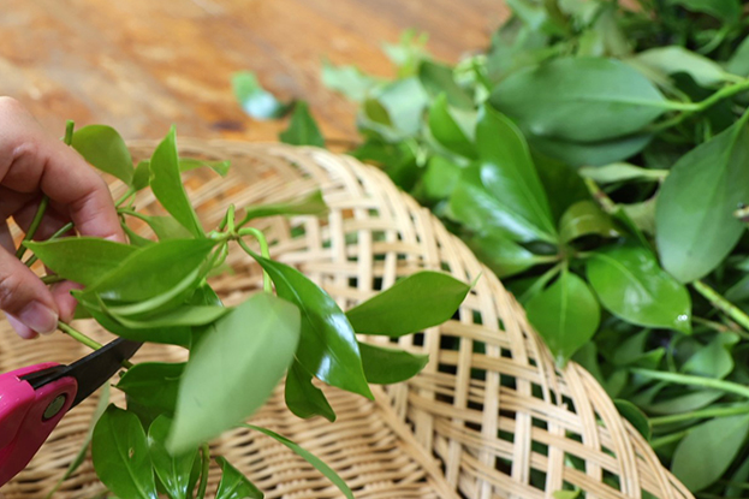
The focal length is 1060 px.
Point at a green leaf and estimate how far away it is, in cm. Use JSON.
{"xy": [580, 99], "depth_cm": 64.3}
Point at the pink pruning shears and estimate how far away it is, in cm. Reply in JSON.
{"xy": [15, 414], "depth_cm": 41.5}
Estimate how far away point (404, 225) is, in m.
0.63
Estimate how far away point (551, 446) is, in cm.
56.5
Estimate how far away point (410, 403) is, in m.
0.62
